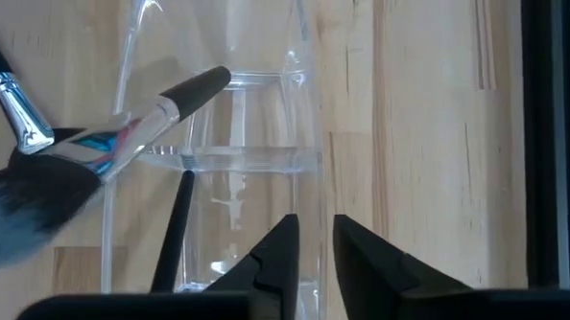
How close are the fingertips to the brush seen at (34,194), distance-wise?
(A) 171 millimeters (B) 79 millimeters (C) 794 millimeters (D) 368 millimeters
(B) 79 millimeters
